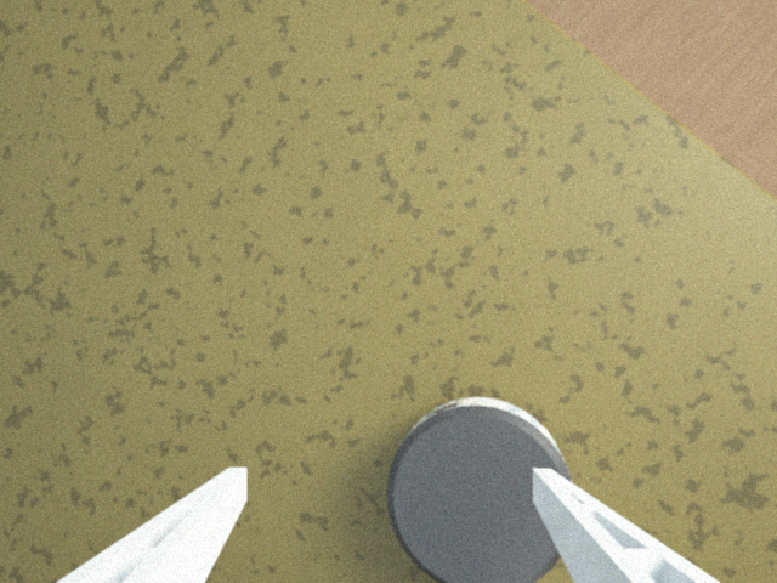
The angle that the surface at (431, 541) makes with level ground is 0°.
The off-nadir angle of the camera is 12°.
